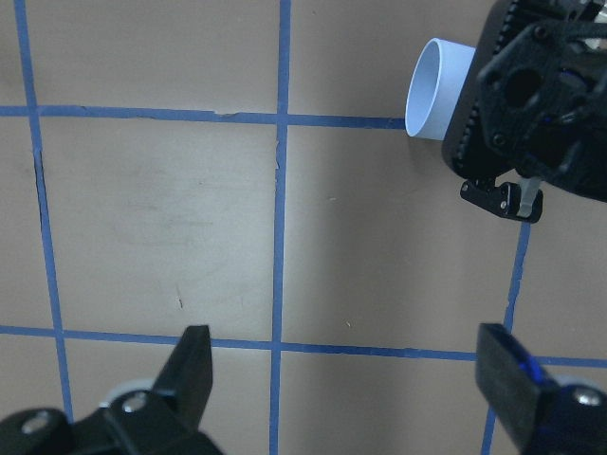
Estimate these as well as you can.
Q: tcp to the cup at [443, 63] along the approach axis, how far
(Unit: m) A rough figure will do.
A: 0.20 m.
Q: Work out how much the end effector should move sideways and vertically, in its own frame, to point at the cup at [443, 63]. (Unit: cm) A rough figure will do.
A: Right 8 cm, up 12 cm.
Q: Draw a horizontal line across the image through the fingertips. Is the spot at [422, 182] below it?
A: No.
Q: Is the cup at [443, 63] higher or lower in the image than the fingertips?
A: Higher.
